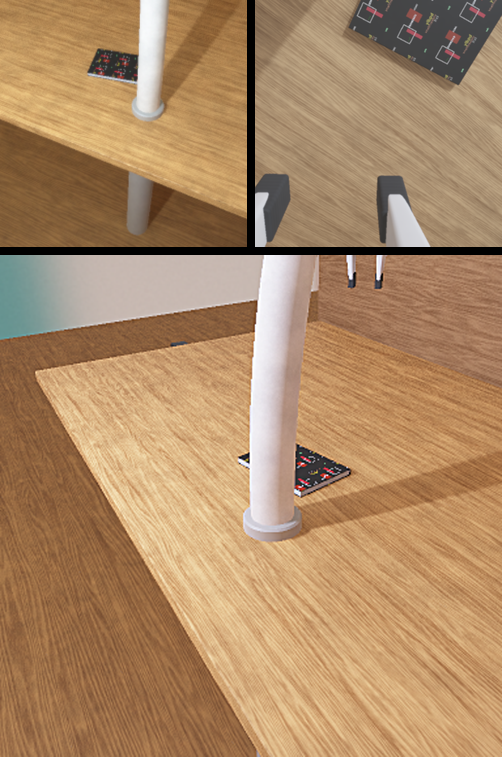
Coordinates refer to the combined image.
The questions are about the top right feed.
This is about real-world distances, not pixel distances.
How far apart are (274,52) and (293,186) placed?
0.712 feet

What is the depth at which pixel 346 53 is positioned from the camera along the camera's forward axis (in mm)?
376

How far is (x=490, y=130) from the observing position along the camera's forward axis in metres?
0.42

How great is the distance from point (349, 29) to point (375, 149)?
182 mm

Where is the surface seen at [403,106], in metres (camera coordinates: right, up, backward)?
(0.037, 0.025, -0.406)

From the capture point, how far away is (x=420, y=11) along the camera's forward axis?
1.157ft

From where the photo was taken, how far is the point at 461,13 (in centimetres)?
35.6

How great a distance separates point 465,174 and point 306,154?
0.26 metres

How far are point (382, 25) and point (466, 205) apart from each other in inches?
12.76

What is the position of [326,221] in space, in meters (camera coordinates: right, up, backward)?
(-0.090, -0.171, -0.467)

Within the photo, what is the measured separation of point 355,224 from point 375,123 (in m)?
0.19

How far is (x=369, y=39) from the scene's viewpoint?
1.220 feet

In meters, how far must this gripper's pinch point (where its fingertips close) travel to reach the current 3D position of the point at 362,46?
0.30

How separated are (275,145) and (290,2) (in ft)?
0.69

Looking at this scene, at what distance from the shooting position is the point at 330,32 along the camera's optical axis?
367mm

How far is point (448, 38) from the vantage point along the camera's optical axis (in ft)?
1.20

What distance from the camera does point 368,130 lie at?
1.362 ft

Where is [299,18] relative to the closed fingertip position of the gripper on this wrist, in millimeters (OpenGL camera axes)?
(-89, 167, -256)

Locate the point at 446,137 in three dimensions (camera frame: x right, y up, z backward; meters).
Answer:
(0.105, -0.023, -0.425)

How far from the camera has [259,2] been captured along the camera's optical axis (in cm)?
34.9
